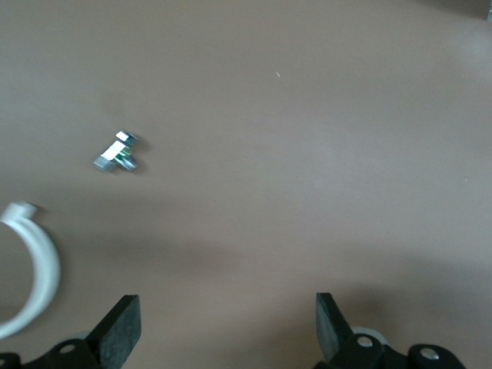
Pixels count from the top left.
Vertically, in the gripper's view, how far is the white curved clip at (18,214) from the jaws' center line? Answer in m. The white curved clip at (18,214) is 0.012 metres up.
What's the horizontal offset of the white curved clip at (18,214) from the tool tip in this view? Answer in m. Close to 0.270 metres left.
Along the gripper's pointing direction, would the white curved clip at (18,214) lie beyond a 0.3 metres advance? no
